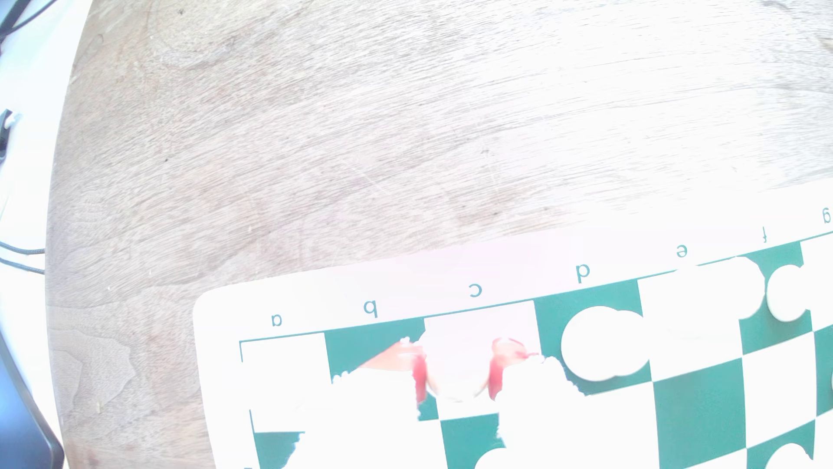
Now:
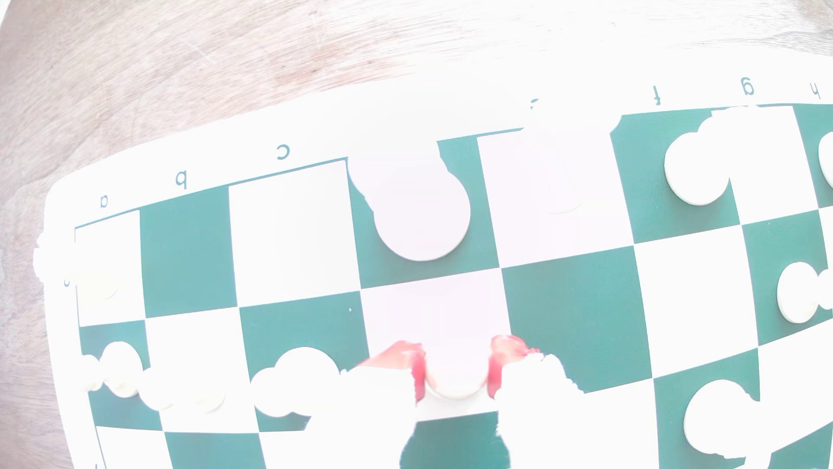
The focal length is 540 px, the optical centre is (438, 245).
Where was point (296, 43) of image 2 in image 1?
[473, 183]
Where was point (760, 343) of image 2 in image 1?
[817, 415]
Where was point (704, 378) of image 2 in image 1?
[779, 443]
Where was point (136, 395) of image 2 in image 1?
out of view
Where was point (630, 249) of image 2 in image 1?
[739, 360]
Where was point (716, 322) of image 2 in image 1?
[790, 405]
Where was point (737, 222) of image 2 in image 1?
[811, 330]
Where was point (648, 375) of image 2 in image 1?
[743, 447]
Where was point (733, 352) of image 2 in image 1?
[799, 424]
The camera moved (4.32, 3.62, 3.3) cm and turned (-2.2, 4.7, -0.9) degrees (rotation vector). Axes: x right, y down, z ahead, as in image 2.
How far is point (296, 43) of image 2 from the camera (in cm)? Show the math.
In image 1: (473, 183)
Lens distortion: too large to triangulate
Estimated depth: about 15.7 cm
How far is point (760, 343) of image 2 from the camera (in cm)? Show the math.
In image 1: (817, 415)
Lens distortion: too large to triangulate
Estimated depth: about 13.1 cm
